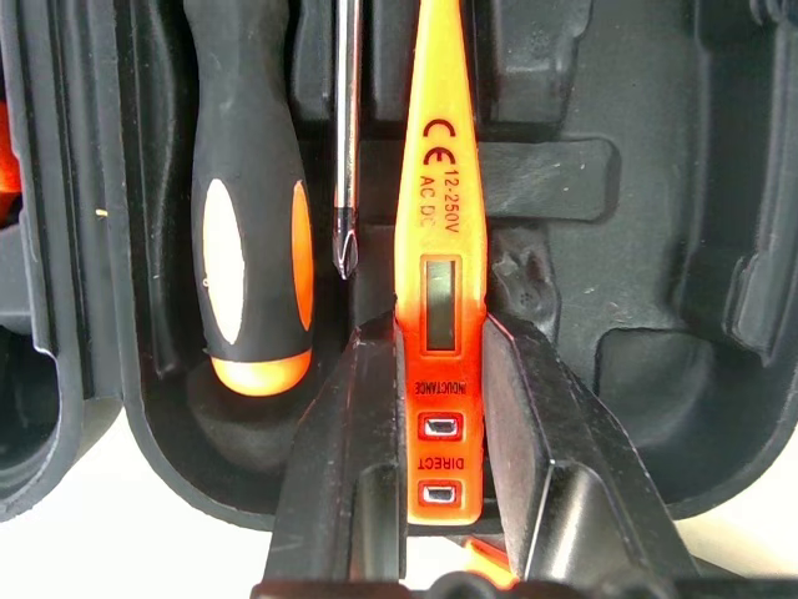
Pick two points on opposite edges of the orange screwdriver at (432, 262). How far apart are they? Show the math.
Actual size ≈ 1.7 cm
Endpoints: (394, 262), (488, 262)
Size in pixels = 488 - 394 = 94 px
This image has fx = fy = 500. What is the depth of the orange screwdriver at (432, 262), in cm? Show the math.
Distance from the camera = focal length * actual size / size in pixels = 500 * 1.7 / 94 = 9.0 cm
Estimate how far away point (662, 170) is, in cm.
11.2
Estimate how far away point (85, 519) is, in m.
0.124
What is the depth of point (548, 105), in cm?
9.6
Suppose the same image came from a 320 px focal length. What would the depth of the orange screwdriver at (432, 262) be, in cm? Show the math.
Distance from the camera = focal length * actual size / size in pixels = 320 * 1.7 / 94 = 5.8 cm
